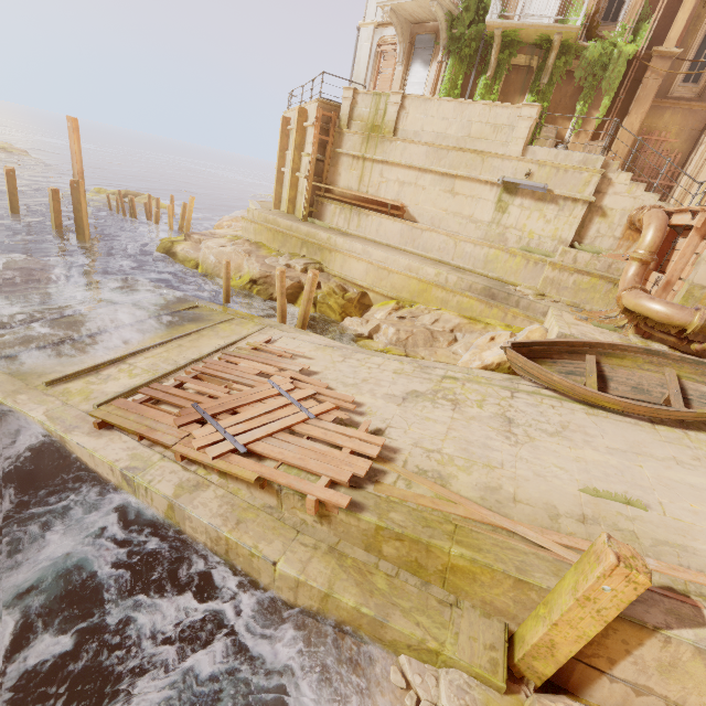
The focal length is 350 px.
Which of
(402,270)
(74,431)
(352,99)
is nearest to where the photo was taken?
(74,431)

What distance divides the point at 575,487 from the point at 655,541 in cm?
109

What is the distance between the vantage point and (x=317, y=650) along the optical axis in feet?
15.0

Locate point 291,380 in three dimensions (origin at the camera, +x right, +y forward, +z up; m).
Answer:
(-1.40, 8.08, -0.62)

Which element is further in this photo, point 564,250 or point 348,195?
point 348,195

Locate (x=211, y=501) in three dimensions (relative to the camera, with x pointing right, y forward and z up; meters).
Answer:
(-2.16, 5.39, -2.26)

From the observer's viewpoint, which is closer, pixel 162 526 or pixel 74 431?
pixel 162 526

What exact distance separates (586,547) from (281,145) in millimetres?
22728

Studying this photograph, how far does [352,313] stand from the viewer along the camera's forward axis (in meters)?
14.1

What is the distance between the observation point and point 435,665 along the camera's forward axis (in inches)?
166

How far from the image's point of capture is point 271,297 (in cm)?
1486

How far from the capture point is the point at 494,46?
50.0ft

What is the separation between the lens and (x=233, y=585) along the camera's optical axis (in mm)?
5258

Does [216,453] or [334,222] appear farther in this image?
[334,222]

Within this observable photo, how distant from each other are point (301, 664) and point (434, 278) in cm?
1158

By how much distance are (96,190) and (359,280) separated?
27.3 m

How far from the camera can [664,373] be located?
8.07 metres

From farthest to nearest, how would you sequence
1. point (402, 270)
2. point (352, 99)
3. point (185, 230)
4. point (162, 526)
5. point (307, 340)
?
1. point (185, 230)
2. point (352, 99)
3. point (402, 270)
4. point (307, 340)
5. point (162, 526)

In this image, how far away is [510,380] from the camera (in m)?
8.95

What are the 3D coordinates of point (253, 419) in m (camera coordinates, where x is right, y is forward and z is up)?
(-1.84, 6.52, -1.23)

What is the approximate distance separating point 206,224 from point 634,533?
34.0m

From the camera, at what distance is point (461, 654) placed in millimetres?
4094

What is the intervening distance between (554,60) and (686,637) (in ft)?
64.0
